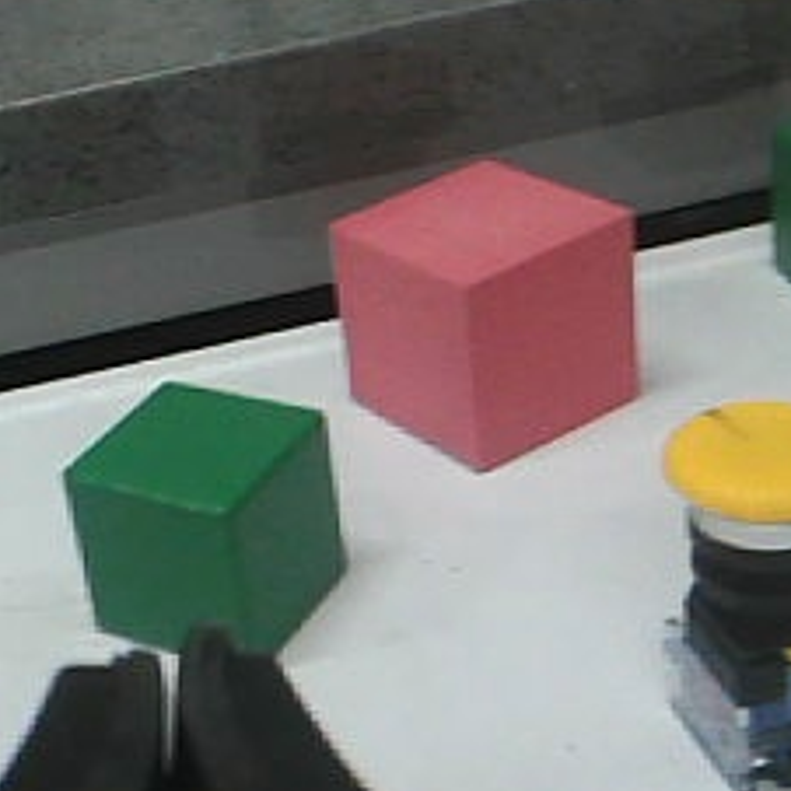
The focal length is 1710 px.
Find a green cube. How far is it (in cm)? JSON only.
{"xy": [204, 505], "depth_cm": 39.1}
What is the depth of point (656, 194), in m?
0.558
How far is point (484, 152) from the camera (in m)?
0.541
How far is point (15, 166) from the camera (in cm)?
52.0
